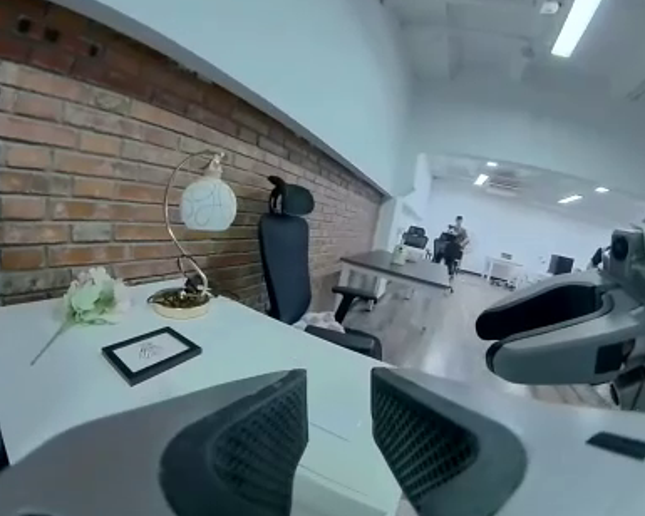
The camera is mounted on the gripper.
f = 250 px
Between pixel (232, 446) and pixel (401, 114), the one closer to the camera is pixel (232, 446).
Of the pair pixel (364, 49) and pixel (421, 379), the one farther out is pixel (364, 49).
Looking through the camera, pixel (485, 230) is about 5.0 m away.
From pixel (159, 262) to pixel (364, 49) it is 1.7 m.
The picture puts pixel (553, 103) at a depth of 2.0 m.
